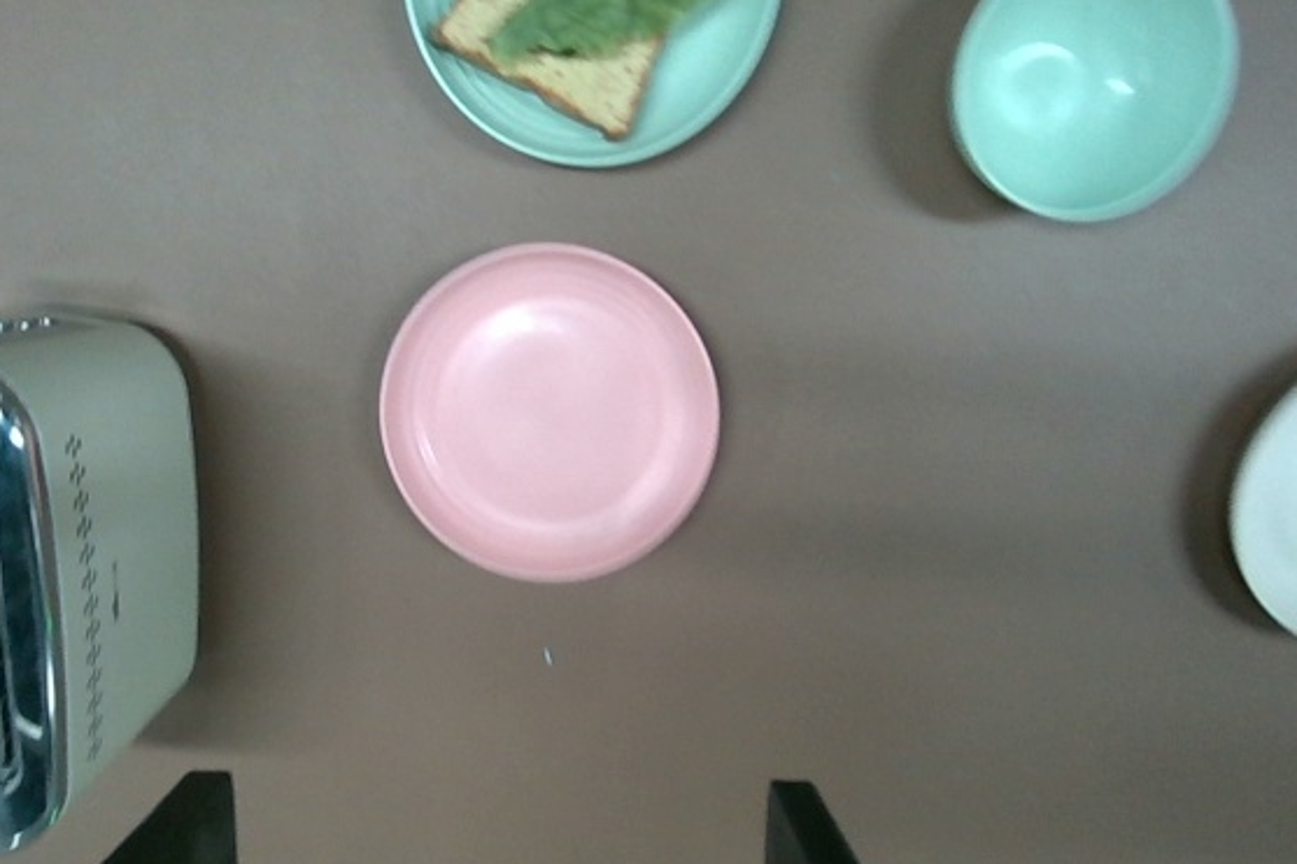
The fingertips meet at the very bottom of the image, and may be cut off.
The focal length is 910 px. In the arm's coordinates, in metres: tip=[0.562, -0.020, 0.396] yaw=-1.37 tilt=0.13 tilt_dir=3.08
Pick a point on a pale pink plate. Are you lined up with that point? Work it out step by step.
Pale pink plate: at (553, 411)
Where the gripper would land: (563, 452)
Offset right in the image ≈ -0.005 m
Offset up in the image ≈ 0.026 m
Image right, in the arm's axes = (cos(yaw), sin(yaw)) = (cos(-1.37), sin(-1.37)) = (0.199, -0.980)
Image up, in the arm's axes = (-sin(yaw), cos(yaw)) = (0.980, 0.199)
Move = offset right × image right + offset up × image up = -0.005 × (0.199, -0.980) + 0.026 × (0.980, 0.199) = (0.024, 0.010) m
Goal = tip + move = (0.562, -0.020) + (0.024, 0.010) = (0.586, -0.010) m
Length of the move = √(0.024² + 0.010²) = 0.026 m
Lined up (within 0.02 m)? 0.026 ≥ 0.02, so no
